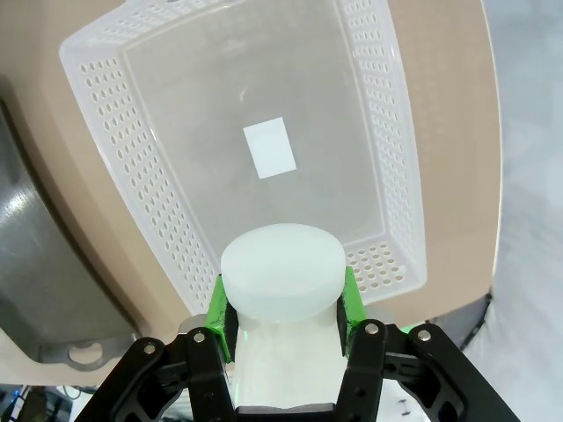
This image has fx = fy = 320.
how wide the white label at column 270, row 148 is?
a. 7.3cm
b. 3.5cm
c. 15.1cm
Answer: b. 3.5cm
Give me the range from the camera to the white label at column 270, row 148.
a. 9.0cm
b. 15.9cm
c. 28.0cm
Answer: c. 28.0cm
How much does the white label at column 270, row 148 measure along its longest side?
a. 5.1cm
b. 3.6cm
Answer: a. 5.1cm
